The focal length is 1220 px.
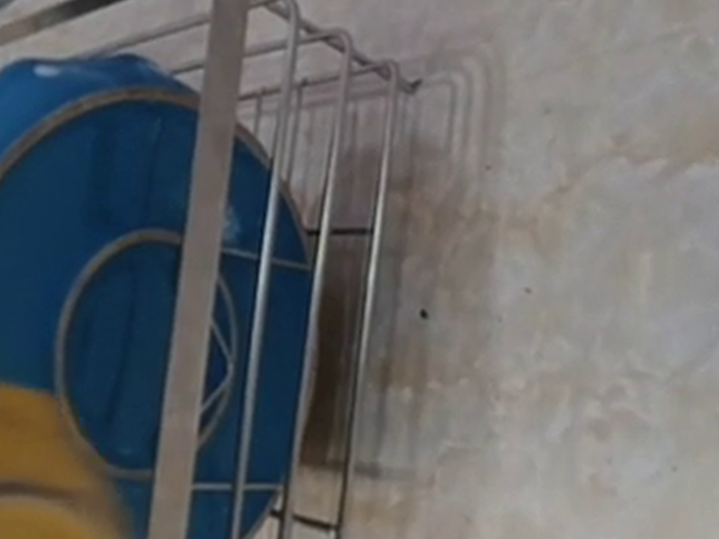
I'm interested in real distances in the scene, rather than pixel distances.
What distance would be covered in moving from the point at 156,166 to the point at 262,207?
0.173 ft

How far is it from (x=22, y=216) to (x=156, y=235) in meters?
0.052

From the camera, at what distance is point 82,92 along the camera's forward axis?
1.189 ft

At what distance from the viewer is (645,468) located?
36.3 centimetres

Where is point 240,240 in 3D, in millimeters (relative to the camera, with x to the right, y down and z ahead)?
(-41, -10, 419)

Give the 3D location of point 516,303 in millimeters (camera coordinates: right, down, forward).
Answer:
(53, 11, 415)

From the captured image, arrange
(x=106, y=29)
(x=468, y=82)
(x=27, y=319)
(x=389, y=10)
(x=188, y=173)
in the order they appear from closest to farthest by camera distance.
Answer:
(x=27, y=319), (x=188, y=173), (x=468, y=82), (x=389, y=10), (x=106, y=29)

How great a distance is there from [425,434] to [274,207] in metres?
0.098

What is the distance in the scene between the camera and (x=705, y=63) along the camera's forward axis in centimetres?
36.7

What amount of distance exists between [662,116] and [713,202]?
3.5cm

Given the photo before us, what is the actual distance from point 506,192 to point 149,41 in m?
0.298

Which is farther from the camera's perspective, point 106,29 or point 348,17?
point 106,29

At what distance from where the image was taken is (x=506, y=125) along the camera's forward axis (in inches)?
16.95

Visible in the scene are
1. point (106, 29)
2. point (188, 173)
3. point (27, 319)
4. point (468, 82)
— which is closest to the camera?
point (27, 319)

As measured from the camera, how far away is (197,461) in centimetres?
40.8

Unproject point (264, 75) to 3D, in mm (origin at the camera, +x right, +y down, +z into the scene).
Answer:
(-44, -89, 557)

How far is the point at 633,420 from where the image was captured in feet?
1.209

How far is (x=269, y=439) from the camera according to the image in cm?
43.5

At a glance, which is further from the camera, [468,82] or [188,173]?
[468,82]

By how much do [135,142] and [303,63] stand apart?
6.72 inches

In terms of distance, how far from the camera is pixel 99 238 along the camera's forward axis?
0.369 metres

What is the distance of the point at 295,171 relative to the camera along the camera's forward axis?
0.525m
